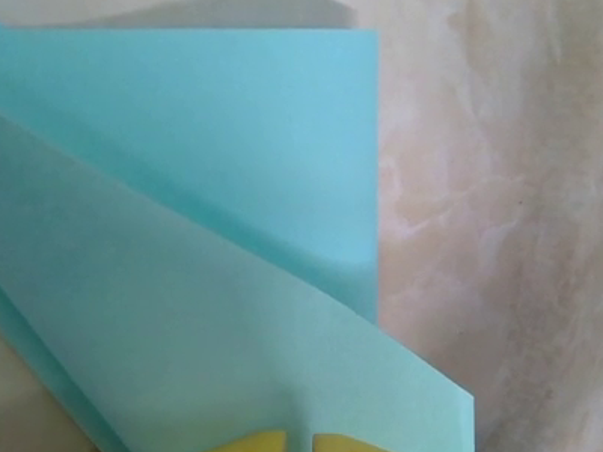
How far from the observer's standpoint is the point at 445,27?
5.03 inches

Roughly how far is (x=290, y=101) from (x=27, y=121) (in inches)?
1.64

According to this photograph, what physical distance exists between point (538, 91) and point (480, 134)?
35mm

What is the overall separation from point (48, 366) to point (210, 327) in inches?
0.90

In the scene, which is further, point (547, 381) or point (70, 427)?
point (547, 381)

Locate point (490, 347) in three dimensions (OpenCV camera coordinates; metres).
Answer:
(0.054, 0.034, 0.168)

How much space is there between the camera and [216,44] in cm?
8.4

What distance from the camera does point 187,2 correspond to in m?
0.08

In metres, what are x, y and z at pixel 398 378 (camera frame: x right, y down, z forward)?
(0.019, 0.030, 0.117)

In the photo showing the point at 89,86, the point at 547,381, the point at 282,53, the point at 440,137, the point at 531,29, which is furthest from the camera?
the point at 547,381

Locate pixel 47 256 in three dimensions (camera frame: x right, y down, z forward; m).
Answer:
(-0.030, 0.004, 0.070)

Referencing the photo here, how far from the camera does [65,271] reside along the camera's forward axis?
0.236 feet

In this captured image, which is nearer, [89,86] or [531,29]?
[89,86]

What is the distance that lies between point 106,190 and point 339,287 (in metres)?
0.05

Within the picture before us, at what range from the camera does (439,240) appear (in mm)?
138

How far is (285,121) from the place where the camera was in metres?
0.10

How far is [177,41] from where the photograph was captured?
79 mm

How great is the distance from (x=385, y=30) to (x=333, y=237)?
40mm

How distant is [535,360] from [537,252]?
0.04m

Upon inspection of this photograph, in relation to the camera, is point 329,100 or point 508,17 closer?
point 329,100

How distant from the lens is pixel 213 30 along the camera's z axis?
0.08m

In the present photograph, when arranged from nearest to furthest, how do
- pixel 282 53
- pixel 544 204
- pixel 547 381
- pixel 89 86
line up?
pixel 89 86
pixel 282 53
pixel 544 204
pixel 547 381

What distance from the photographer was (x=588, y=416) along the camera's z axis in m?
0.25
